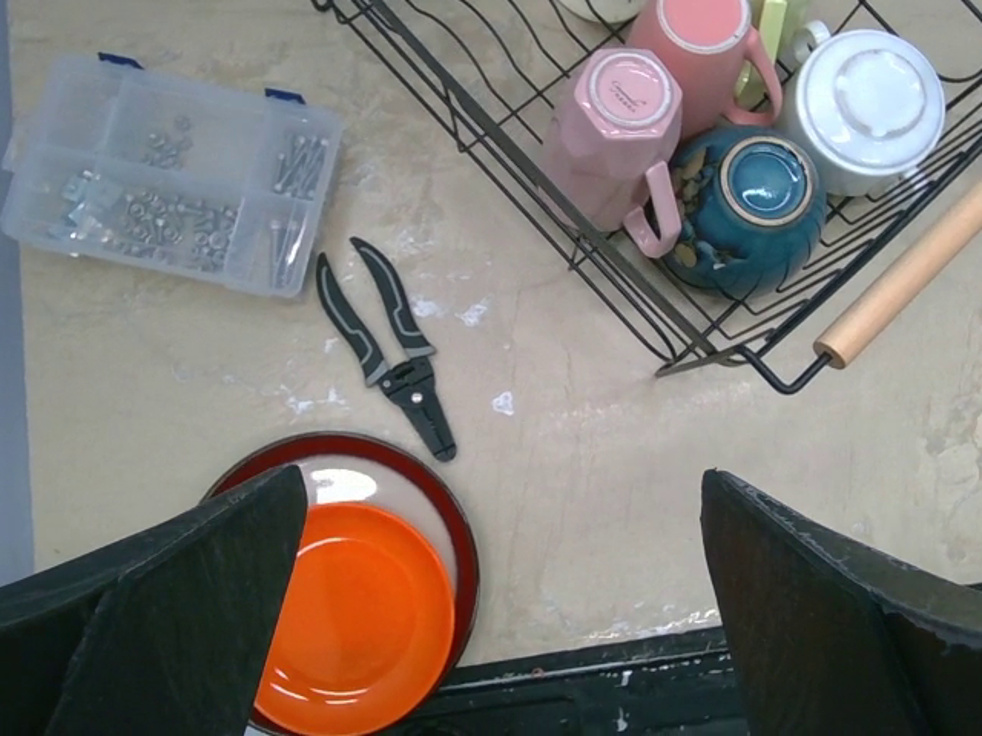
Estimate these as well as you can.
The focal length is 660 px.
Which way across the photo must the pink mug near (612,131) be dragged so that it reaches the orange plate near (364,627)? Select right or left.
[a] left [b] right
a
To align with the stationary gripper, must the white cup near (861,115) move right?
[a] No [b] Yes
a
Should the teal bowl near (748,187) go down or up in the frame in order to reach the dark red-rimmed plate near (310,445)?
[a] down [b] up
a
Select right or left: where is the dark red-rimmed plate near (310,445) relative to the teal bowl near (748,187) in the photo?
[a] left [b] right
a
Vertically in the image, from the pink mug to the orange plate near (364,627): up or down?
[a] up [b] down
b
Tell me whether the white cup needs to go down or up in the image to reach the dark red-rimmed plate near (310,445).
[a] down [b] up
a
